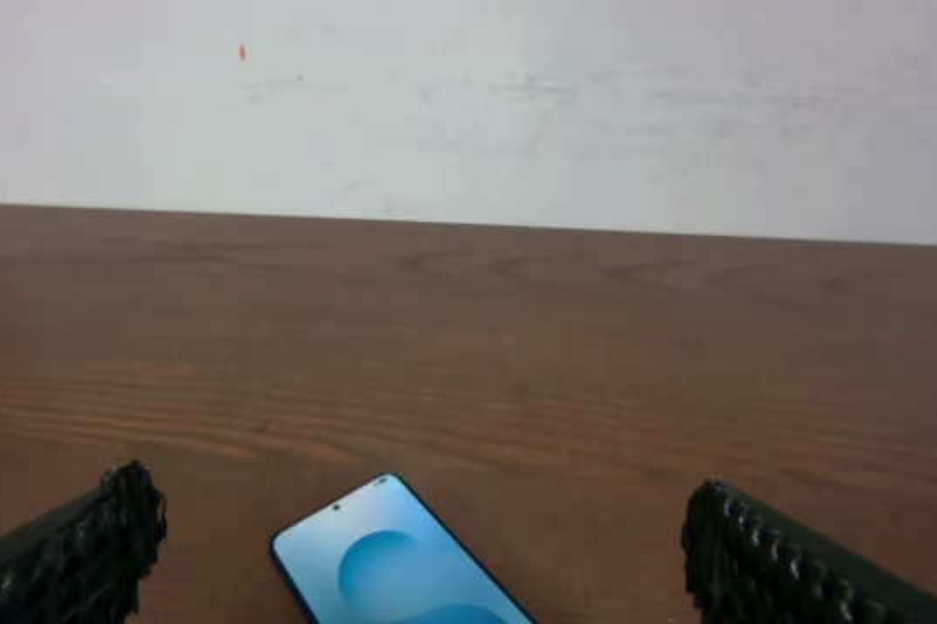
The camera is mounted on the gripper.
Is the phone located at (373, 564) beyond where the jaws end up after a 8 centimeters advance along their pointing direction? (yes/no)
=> yes
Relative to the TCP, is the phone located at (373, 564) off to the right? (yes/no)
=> no
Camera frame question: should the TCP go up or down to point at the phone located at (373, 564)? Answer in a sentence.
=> From the wrist cam's viewpoint, getting the tool on the phone located at (373, 564) means going down.
